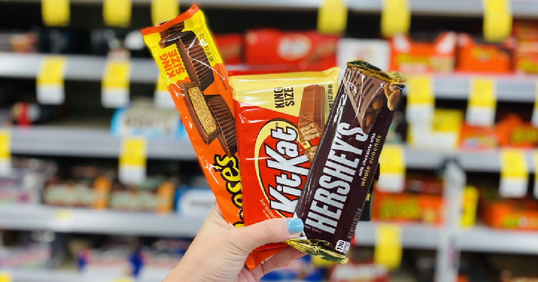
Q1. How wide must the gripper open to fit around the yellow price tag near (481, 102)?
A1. approx. 5.3 cm

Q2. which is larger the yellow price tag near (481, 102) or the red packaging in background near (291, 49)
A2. the red packaging in background

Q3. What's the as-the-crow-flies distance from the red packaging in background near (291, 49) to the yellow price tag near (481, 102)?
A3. approx. 37.6 cm

